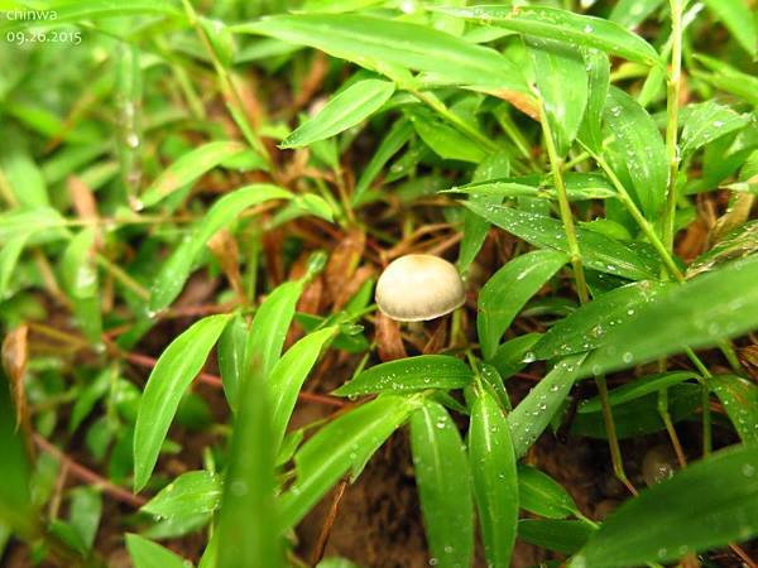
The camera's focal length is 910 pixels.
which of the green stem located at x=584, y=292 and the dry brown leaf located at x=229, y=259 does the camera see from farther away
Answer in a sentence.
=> That would be the dry brown leaf.
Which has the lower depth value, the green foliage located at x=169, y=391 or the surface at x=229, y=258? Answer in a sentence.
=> It's the green foliage located at x=169, y=391.
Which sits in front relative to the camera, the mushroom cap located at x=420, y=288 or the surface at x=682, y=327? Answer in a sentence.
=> The nearer one is the surface at x=682, y=327.
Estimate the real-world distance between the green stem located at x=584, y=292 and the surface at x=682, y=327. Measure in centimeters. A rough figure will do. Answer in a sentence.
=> It's about 5 centimetres.
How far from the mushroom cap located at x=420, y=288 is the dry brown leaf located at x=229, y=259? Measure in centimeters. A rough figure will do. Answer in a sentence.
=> They're about 7 centimetres apart.
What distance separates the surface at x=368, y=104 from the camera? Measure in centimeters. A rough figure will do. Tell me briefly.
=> Looks like 21 centimetres.
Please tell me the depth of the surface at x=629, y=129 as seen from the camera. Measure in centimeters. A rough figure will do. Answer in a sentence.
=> The surface at x=629, y=129 sits about 20 centimetres away.
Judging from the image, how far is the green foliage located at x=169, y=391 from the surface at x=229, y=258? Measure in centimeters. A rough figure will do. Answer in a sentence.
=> The distance is about 7 centimetres.
